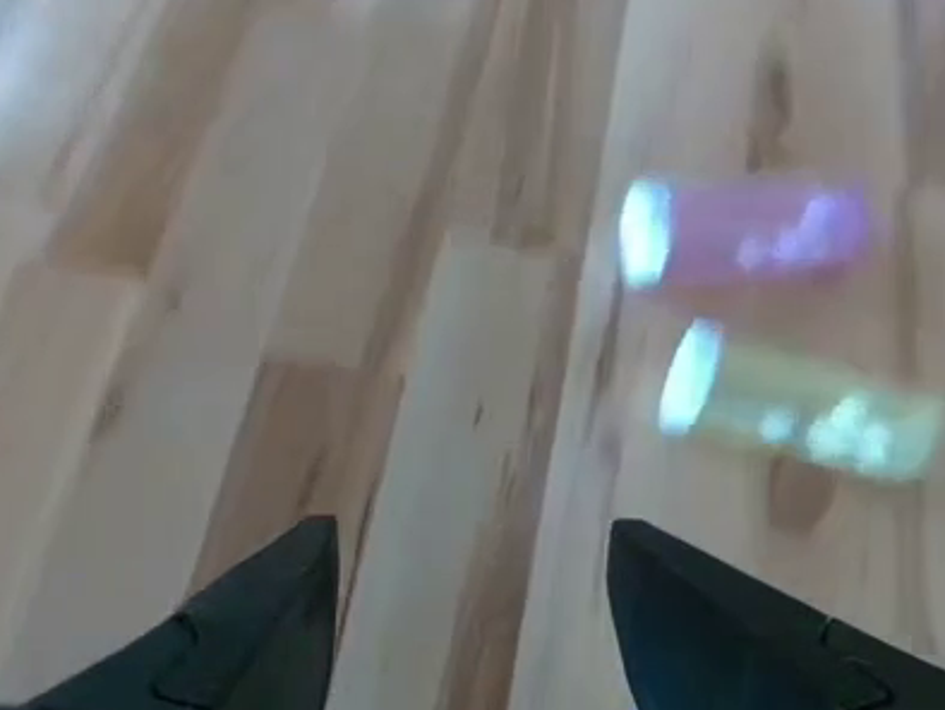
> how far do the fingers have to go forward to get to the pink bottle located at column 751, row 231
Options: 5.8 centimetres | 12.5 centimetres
12.5 centimetres
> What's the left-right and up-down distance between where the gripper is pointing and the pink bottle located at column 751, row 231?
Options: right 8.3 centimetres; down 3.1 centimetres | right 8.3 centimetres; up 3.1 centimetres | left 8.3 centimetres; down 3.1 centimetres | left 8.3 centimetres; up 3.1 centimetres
right 8.3 centimetres; up 3.1 centimetres
